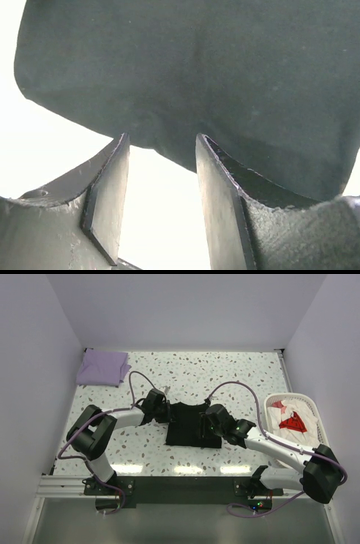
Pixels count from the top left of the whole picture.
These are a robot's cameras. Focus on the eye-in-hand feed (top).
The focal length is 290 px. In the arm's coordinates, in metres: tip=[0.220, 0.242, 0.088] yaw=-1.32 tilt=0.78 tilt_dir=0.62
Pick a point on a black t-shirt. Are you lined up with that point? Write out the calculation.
Black t-shirt: pixel (217, 36)
Spot straight below the gripper: (189, 120)
Offset right in the image ≈ 0.019 m
Offset up in the image ≈ 0.056 m
Image right, in the arm's axes = (cos(yaw), sin(yaw)) = (cos(-1.32), sin(-1.32)) = (0.248, -0.969)
Image up, in the arm's axes = (-sin(yaw), cos(yaw)) = (0.969, 0.248)
Move = offset right * image right + offset up * image up = 0.019 * (0.248, -0.969) + 0.056 * (0.969, 0.248) = (0.059, -0.005) m
New position = tip + move = (0.220, 0.242) + (0.059, -0.005) = (0.279, 0.237) m
Length of the move = sqrt(0.059^2 + (-0.005)^2) = 0.059 m
Lined up (within 0.02 m)? 0.059 >= 0.02, so no
